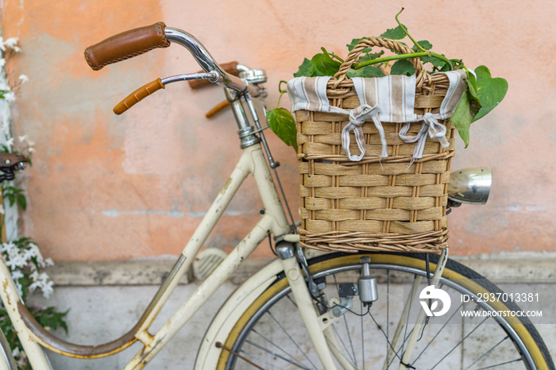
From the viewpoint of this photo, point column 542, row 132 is 137.1 centimeters away.
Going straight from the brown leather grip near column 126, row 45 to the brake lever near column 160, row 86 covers 8.7 centimeters.
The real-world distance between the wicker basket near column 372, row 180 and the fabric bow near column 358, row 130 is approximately 9.5 centimeters.
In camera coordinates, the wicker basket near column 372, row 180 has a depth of 92.0 centimeters.
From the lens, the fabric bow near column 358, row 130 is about 88.8 centimeters away.
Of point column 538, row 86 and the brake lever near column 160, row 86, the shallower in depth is the brake lever near column 160, row 86.
